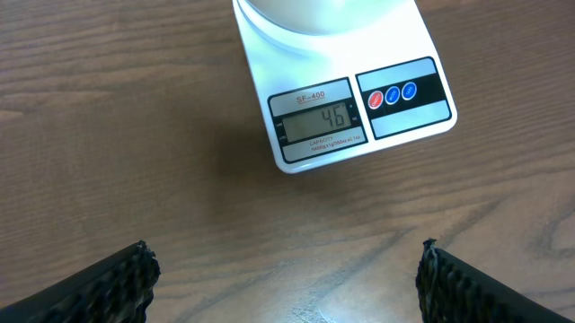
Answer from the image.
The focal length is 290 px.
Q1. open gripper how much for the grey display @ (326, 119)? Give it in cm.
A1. 1.9 centimeters

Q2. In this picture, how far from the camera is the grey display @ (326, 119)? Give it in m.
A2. 0.227 meters

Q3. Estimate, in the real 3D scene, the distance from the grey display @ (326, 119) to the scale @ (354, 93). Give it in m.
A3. 0.031 meters

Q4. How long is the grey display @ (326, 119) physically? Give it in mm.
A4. 51 millimeters

